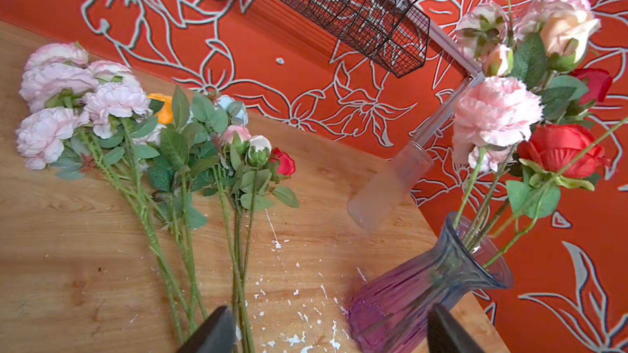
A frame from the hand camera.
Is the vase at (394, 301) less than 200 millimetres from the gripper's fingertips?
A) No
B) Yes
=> A) No
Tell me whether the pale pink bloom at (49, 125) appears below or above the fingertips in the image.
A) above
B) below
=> A) above
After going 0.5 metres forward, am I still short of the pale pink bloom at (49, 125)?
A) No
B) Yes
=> A) No
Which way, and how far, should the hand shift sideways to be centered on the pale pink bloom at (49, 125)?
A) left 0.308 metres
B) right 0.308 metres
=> A) left 0.308 metres
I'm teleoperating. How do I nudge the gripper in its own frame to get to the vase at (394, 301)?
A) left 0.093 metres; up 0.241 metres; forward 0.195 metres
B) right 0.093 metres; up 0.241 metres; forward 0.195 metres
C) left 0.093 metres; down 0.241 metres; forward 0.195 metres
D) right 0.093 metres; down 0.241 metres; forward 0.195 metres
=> D) right 0.093 metres; down 0.241 metres; forward 0.195 metres
